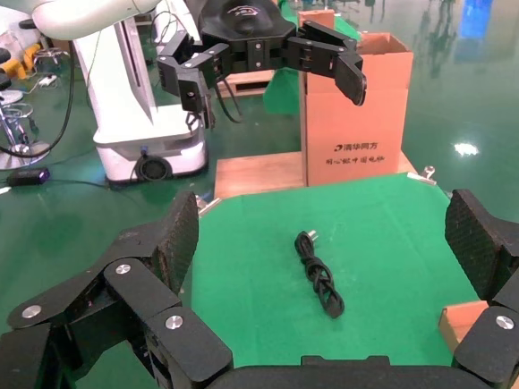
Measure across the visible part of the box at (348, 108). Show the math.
Physical size ≈ 40.0 cm
Opposite edges: (300, 110), (405, 107)
Apparent size = √((405 − 300)² + (110 − 107)²) = 105 px
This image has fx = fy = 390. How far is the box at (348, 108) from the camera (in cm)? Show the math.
Distance = focal length × physical size / apparent size = 390 × 40.0 / 105 = 148.6 cm
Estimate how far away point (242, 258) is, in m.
0.781
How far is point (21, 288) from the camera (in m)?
1.657
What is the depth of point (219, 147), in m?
2.532
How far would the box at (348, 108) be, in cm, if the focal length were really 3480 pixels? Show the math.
Distance = focal length × physical size / apparent size = 3480 × 40.0 / 105 = 1325.7 cm
